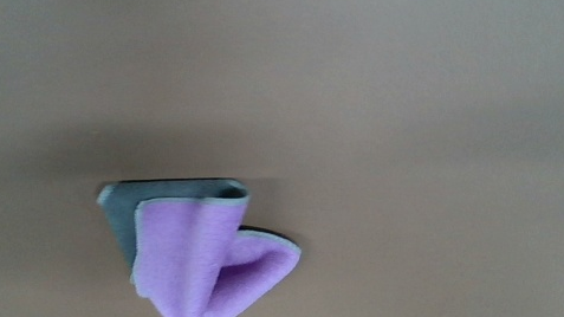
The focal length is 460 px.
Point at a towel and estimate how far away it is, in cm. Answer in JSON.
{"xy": [202, 267], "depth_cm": 34.7}
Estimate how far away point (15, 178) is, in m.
0.357
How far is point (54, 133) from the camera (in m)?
0.336
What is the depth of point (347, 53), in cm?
30.1
